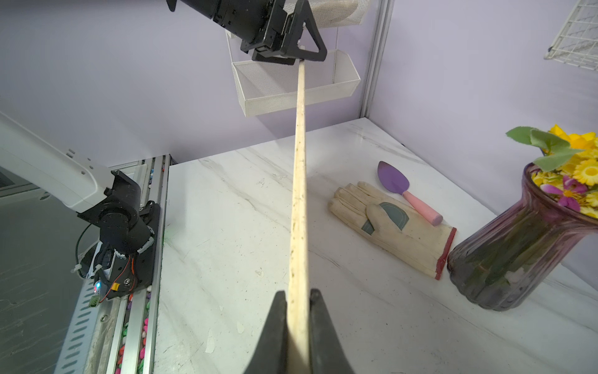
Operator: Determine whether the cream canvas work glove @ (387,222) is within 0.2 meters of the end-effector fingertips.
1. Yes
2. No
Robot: 2. No
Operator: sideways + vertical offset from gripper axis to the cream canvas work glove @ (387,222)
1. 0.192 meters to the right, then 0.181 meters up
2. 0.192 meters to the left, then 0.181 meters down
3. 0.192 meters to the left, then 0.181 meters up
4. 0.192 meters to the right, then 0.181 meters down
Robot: 4. 0.192 meters to the right, then 0.181 meters down
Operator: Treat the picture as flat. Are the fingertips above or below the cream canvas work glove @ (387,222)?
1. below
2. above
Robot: 1. below
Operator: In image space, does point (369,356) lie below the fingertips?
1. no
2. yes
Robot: 2. yes
